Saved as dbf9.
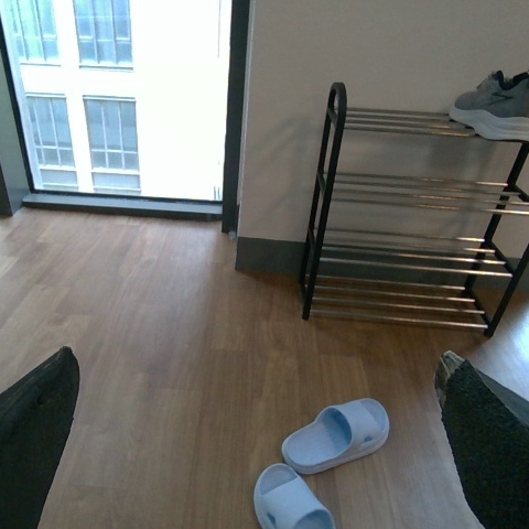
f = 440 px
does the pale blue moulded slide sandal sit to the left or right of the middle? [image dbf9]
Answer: right
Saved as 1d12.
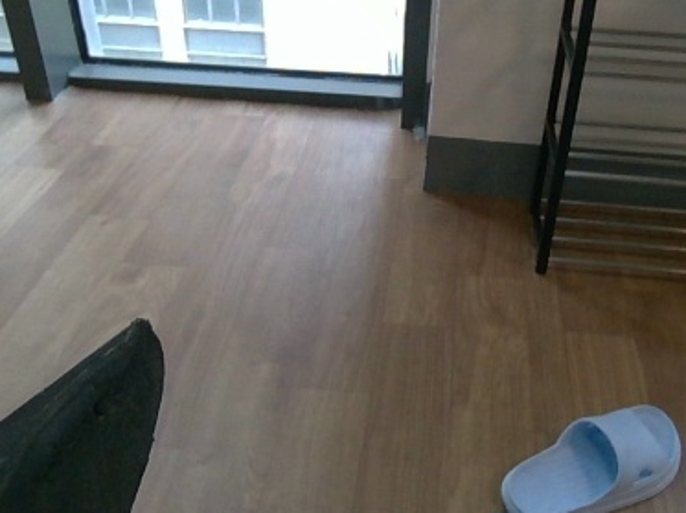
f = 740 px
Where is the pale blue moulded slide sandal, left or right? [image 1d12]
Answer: right
